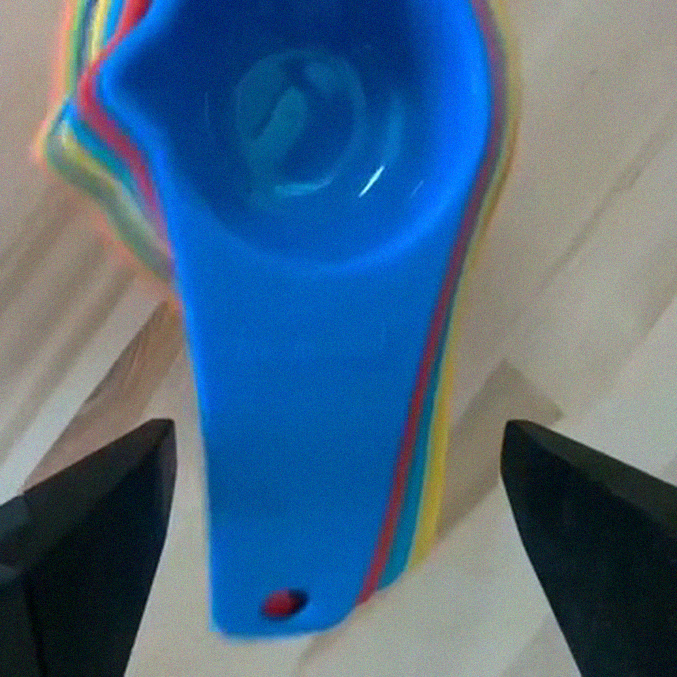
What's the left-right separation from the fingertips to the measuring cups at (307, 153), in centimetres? Relative to the jaws, the side-to-side position of the measuring cups at (307, 153) is 0.7 cm left.
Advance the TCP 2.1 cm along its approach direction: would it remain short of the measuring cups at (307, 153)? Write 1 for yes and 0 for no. 0
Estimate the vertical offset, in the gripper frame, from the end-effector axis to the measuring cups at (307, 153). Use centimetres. Aligning the fingers with the measuring cups at (307, 153), as seen in the wrist camera, takes a vertical move of 5.0 cm up.
